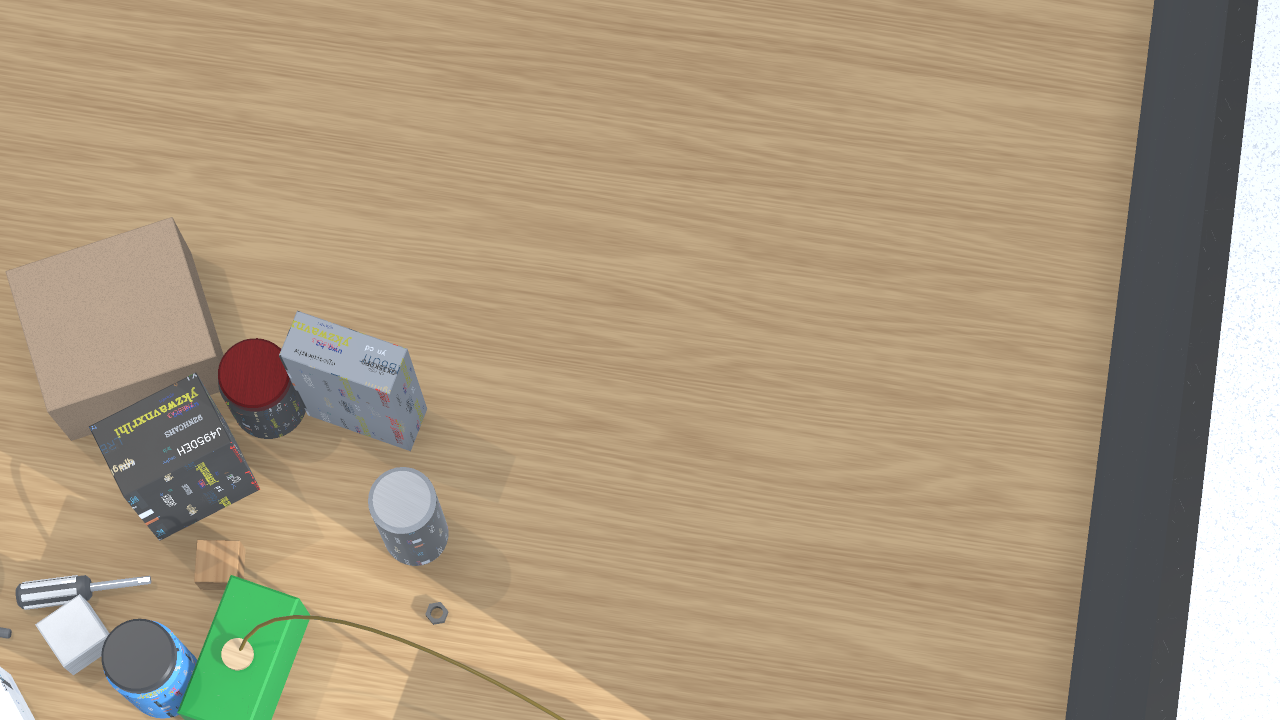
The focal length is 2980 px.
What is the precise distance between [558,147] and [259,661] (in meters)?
0.512

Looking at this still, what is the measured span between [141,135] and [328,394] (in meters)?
0.331

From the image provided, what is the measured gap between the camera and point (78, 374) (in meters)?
2.370

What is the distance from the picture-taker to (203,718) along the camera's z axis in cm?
231.3

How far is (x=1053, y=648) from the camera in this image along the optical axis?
240.1 cm

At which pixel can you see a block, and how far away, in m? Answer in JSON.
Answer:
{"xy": [74, 634], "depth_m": 2.372}

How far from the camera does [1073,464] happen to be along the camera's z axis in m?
2.441

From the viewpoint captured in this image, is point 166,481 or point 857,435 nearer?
point 166,481

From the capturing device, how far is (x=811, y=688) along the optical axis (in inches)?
94.29

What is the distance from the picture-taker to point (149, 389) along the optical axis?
2.397m

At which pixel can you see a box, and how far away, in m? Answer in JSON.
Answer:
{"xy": [174, 457], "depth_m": 2.282}

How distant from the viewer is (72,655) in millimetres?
2367

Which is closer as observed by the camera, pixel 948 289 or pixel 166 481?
pixel 166 481

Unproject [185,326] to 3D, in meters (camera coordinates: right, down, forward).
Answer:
(-0.363, -0.027, 2.380)

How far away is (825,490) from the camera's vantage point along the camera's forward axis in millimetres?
2438

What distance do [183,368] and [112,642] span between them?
233mm

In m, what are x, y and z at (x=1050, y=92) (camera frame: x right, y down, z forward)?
(0.348, -0.227, 2.527)

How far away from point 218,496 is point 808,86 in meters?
0.607
